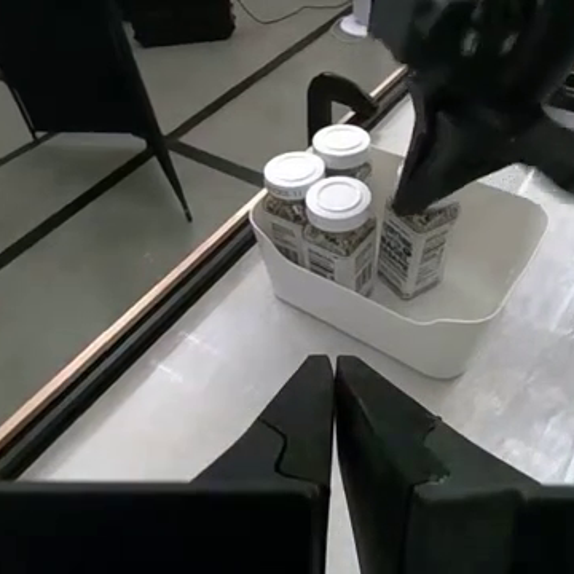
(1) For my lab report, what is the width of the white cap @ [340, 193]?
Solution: roughly 41 mm
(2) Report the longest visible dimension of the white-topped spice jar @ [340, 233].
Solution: roughly 75 mm
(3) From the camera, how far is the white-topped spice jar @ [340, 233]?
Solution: roughly 347 mm
